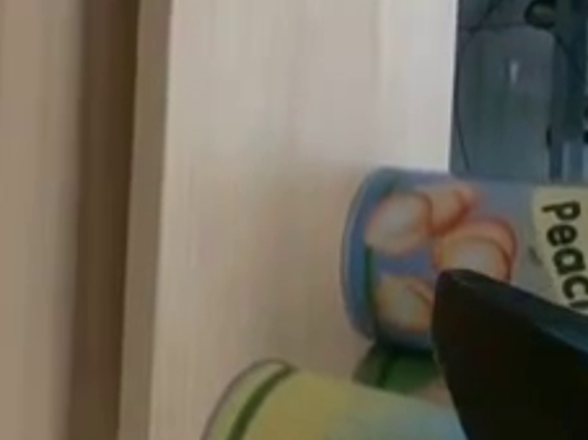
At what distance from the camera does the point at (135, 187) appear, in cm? 24 cm from the camera.
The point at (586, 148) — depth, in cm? I'd say 310 cm.
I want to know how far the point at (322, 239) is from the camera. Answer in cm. It's roughly 31 cm from the lens.
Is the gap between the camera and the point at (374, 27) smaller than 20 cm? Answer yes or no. No
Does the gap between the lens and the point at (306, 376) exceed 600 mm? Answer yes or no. No
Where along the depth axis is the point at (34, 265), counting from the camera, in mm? About 251 mm.
